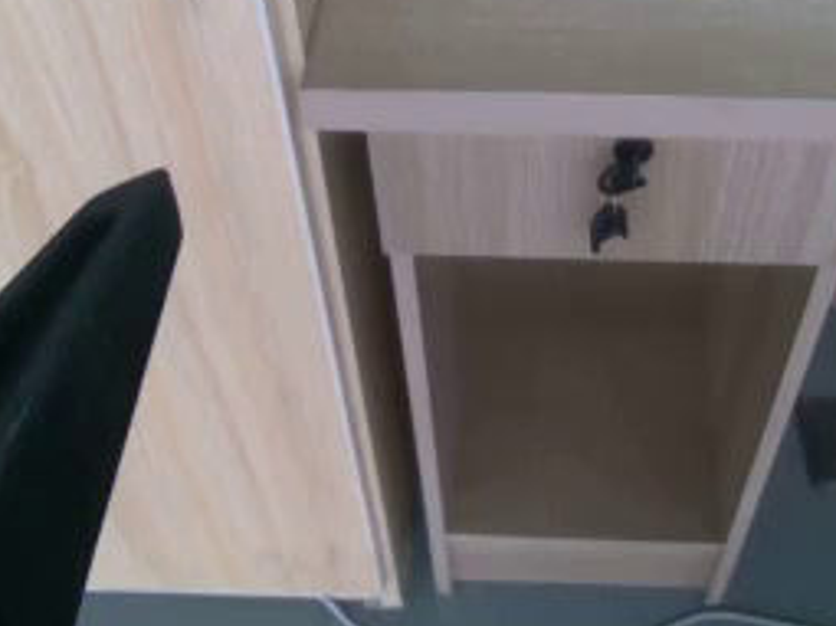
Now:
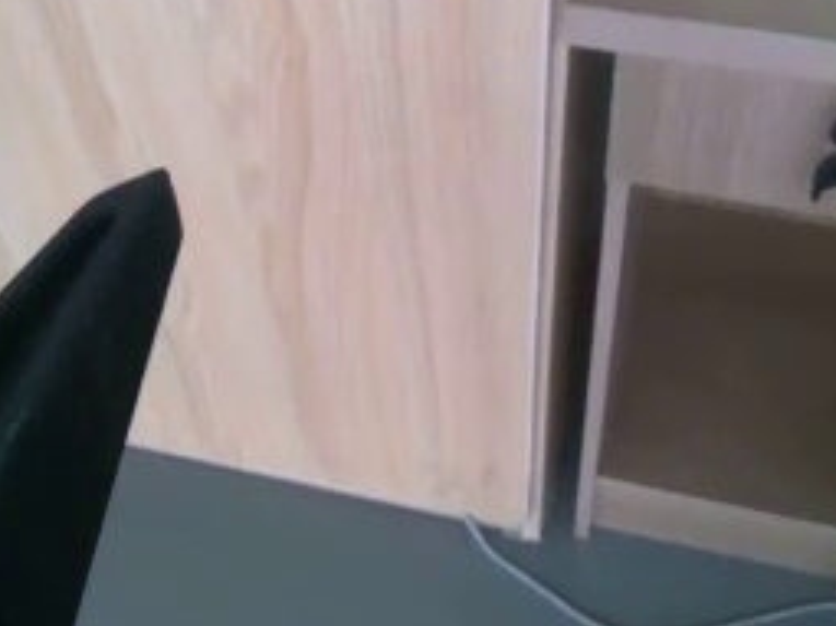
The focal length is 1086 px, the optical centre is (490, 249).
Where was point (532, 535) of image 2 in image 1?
[393, 602]
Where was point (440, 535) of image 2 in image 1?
[296, 618]
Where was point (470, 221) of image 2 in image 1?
[251, 316]
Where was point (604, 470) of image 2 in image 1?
[454, 528]
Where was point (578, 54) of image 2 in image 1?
[327, 137]
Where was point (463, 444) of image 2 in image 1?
[299, 528]
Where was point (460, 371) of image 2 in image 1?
[278, 463]
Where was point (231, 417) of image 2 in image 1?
hidden
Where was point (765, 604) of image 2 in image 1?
out of view
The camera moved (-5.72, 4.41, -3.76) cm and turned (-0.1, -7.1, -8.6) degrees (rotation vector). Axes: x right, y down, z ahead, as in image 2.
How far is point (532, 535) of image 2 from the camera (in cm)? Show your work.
Match in image 1: (393, 602)
Lens distortion: small
Without the rotation = (393, 602) rotated by (0.1, 7.1, 8.6) degrees = (476, 589)
Shift in x = 476 - 532 = -56 px
Pixels from centre = 476 - 490 = -14 px
Depth = (focal length * move right - pixels from centre * move ahead) / shift = (1086 * (-5.72) - (-14) * (-3.76)) / (-56) = (-6211.92 - 52.64) / (-56) = -6264.56 / (-56) = 111.9 cm
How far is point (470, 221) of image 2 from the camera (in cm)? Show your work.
Match in image 1: (251, 316)
Lens distortion: small
Without the rotation = (251, 316) rotated by (0.1, 7.1, 8.6) degrees = (382, 287)
Shift in x = 382 - 470 = -88 px
Pixels from centre = 382 - 490 = -108 px
Depth = (focal length * move right - pixels from centre * move ahead) / shift = (1086 * (-5.72) - (-108) * (-3.76)) / (-88) = (-6211.92 - 406.08) / (-88) = -6618 / (-88) = 75.2 cm
